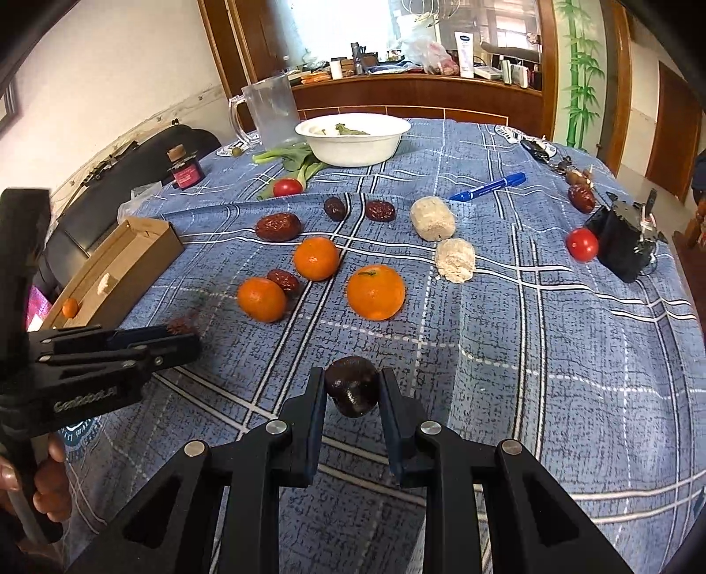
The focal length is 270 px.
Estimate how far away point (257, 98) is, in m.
0.327
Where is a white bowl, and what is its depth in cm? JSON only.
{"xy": [332, 148], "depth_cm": 28.9}
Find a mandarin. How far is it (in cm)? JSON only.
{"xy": [376, 288], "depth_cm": 15.7}
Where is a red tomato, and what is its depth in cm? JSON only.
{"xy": [283, 188], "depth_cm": 27.4}
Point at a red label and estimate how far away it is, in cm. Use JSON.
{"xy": [187, 176], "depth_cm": 41.3}
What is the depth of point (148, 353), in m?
0.113
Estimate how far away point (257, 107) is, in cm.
34.1
